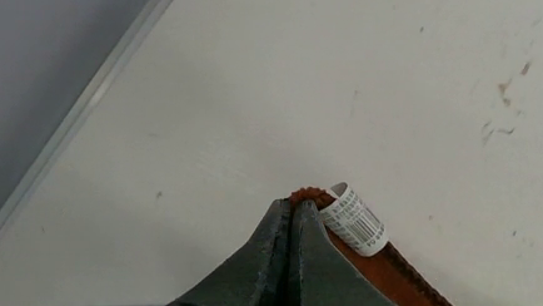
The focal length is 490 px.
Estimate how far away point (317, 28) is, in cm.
43.7
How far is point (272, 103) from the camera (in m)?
0.414
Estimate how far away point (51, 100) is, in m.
0.382
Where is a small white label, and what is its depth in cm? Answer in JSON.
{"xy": [347, 215], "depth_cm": 13.6}
